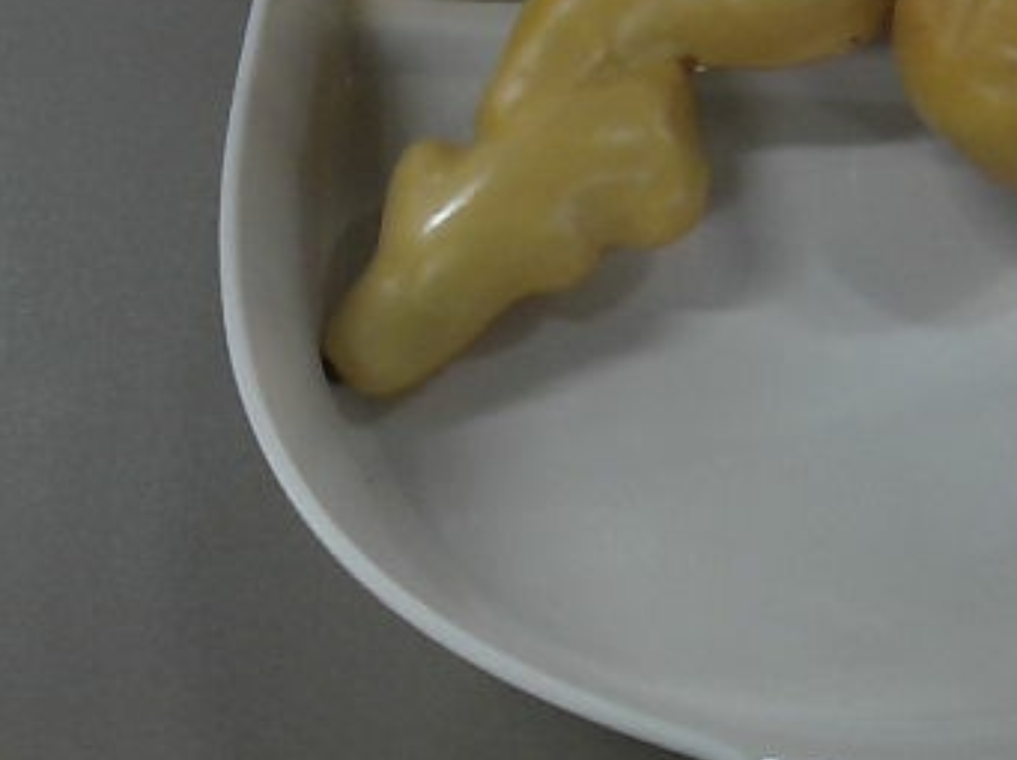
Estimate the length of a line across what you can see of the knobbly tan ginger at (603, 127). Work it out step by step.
Actual span ≈ 4.7 cm
Opposite edges: (511, 38), (697, 218)
Span in the image = sqrt((697 - 511)^2 + (218 - 38)^2) = 259 px
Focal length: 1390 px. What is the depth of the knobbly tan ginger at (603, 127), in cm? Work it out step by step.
Distance = focal length * actual span / span in the image = 1390 * 4.7 / 259 = 25.2 cm
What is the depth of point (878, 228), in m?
0.27
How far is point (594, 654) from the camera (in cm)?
25.0
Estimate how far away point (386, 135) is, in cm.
28.2
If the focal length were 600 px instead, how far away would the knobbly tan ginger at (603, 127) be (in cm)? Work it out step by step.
Distance = focal length * actual span / span in the image = 600 * 4.7 / 259 = 10.9 cm
